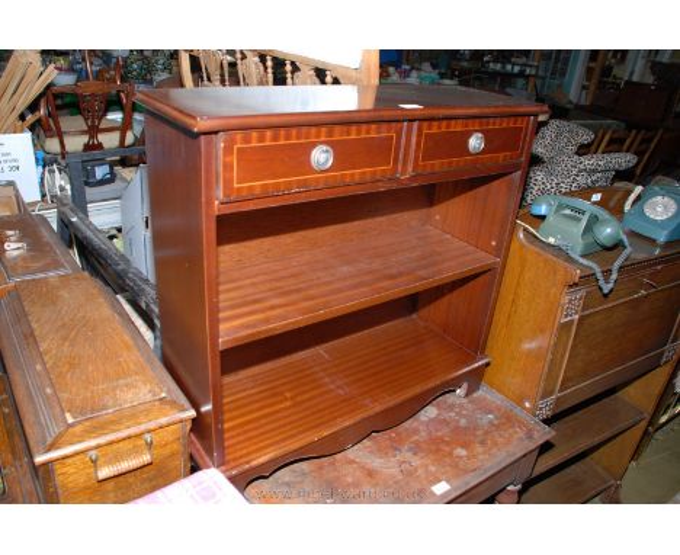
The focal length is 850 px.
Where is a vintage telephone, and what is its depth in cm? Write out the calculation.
Position in the image: (580, 231)
Endpoints: (536, 198), (622, 263)
Size in the image = sqrt((622 - 536)**2 + (263 - 198)**2) = 108 px
Real size ~ 25.1 cm
Distance = focal length * real size / size in the image = 850 * 25.1 / 108 = 197.5 cm
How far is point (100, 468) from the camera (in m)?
1.56
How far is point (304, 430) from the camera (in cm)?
181.0
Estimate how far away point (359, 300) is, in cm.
174.1
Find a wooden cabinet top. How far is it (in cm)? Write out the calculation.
Position in the image: (323, 105)
Endpoints: (140, 102), (547, 108)
Size in the image = sqrt((547 - 140)**2 + (108 - 102)**2) = 407 px
Real size ~ 74.1 cm
Distance = focal length * real size / size in the image = 850 * 74.1 / 407 = 154.8 cm
